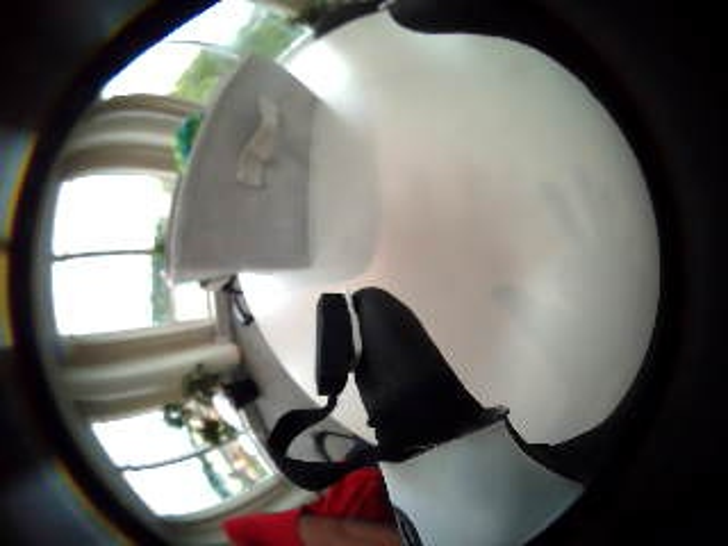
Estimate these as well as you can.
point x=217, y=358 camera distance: 180.5cm.
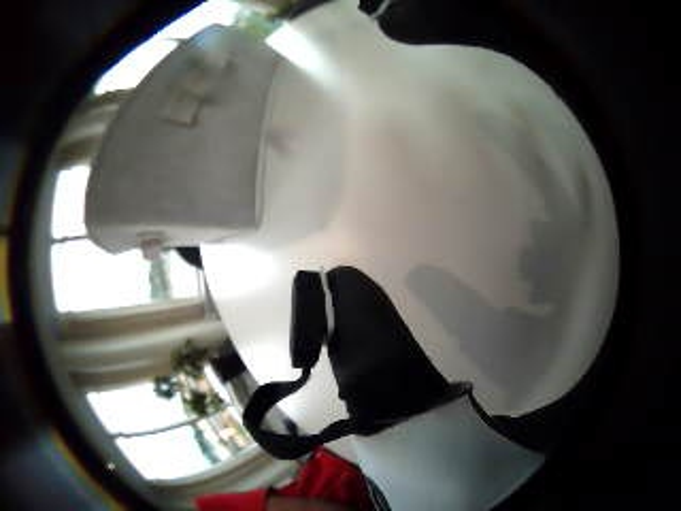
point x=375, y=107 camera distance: 10.4cm.
